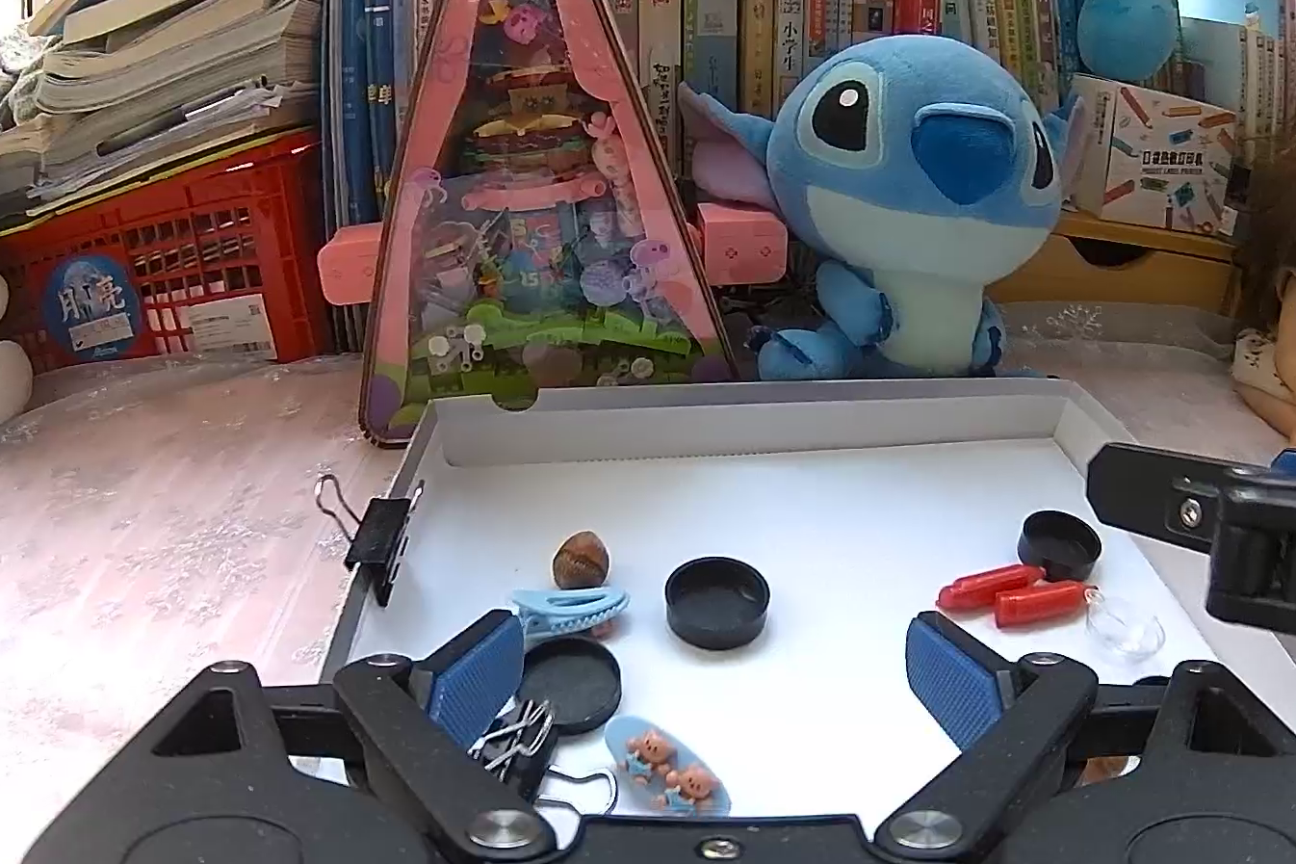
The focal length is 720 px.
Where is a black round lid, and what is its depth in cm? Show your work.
Pixel: (715, 598)
Opposite edges: (666, 603), (767, 603)
Size in the image = 767 - 666 = 101 px
Actual size ~ 3.3 cm
Depth = focal length * actual size / size in the image = 720 * 3.3 / 101 = 23.5 cm
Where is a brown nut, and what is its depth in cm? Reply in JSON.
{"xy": [582, 563], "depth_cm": 23.2}
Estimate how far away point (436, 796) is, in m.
0.063
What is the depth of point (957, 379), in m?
0.313
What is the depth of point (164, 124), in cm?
27.8
